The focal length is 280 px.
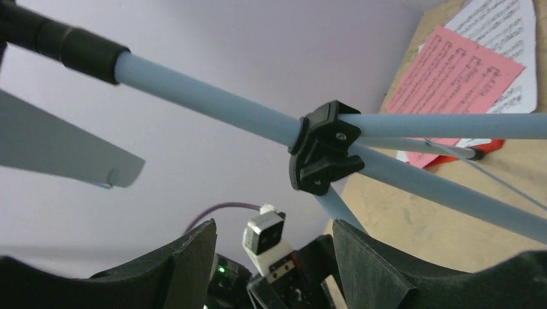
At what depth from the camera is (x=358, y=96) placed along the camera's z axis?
29.44 inches

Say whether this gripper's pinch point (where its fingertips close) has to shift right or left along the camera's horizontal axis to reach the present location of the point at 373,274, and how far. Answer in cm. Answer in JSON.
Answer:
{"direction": "right", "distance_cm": 3.2}

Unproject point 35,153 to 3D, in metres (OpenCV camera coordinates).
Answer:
(-0.146, -0.003, 0.165)

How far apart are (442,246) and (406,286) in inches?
15.65

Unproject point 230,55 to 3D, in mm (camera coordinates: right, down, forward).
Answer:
(-120, -257, 702)

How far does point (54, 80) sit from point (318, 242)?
74.0 cm

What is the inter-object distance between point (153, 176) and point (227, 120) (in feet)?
2.161

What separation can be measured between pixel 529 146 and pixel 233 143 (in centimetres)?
59.5

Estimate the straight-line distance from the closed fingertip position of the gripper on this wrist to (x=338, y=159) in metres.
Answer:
0.055

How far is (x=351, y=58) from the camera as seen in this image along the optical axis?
725 mm

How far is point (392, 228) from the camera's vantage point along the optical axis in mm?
512

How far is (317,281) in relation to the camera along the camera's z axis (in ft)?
1.168

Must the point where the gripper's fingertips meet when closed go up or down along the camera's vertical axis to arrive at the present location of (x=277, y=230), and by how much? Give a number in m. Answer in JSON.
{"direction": "down", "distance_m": 0.055}

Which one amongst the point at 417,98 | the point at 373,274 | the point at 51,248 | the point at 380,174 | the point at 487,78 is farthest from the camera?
the point at 51,248

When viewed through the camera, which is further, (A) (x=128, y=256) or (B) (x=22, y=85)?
(A) (x=128, y=256)

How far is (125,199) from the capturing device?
0.761 metres

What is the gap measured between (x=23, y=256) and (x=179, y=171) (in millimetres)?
504

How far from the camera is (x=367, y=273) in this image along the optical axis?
9.2cm

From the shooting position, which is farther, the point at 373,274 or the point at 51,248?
the point at 51,248

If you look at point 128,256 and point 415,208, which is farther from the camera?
point 128,256

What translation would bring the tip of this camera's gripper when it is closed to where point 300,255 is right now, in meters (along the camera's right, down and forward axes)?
(0.030, 0.089, 0.213)

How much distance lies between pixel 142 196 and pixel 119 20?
447 millimetres

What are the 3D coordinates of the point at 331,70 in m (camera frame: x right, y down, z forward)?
(0.137, -0.228, 0.727)

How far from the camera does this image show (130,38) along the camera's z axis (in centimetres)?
67.5

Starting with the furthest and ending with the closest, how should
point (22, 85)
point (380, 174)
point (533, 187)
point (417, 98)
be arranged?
1. point (22, 85)
2. point (417, 98)
3. point (533, 187)
4. point (380, 174)

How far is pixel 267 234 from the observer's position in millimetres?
341

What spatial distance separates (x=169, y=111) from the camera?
28.33 inches
